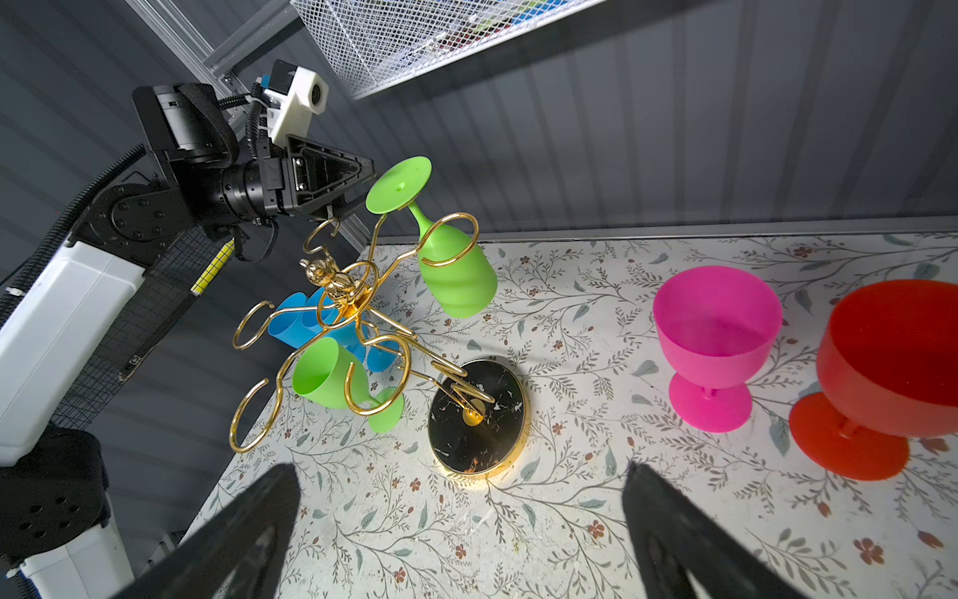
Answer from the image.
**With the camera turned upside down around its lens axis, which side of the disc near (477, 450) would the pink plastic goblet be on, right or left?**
left

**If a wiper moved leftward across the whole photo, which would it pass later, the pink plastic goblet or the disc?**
the disc

